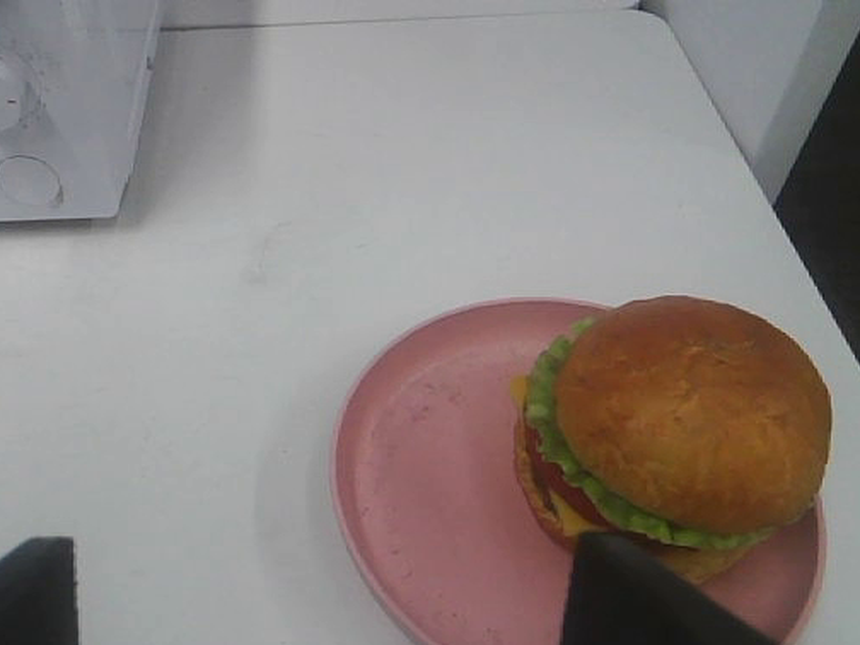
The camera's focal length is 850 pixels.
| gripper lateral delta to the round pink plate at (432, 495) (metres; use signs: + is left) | -0.057 |
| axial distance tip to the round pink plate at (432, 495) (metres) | 0.244 |
